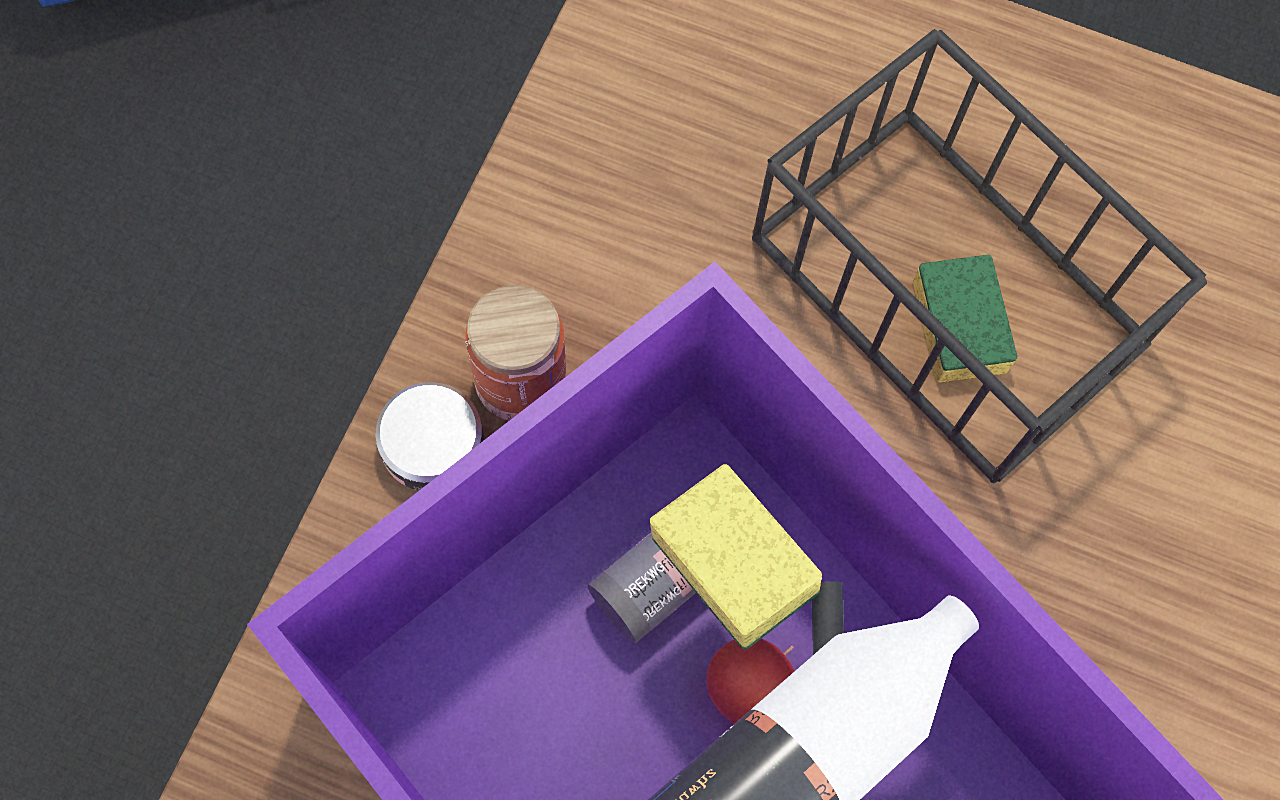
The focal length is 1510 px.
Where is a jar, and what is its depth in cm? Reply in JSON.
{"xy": [514, 348], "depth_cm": 114.6}
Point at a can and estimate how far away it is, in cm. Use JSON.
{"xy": [426, 432], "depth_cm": 120.9}
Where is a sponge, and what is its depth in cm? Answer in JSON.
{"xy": [966, 314], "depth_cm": 125.7}
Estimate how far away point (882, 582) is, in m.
1.18
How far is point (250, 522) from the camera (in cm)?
213.3
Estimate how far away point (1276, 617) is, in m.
1.21
